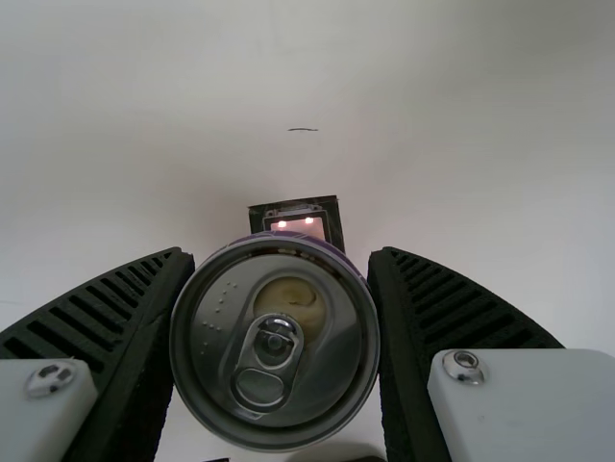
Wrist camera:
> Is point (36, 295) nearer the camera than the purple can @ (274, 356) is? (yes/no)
no
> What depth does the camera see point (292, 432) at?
9.9 centimeters
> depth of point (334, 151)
30.1 centimeters
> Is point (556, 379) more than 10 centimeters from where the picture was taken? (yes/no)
no
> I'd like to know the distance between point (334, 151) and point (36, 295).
25.7 centimeters
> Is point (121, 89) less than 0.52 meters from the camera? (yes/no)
yes
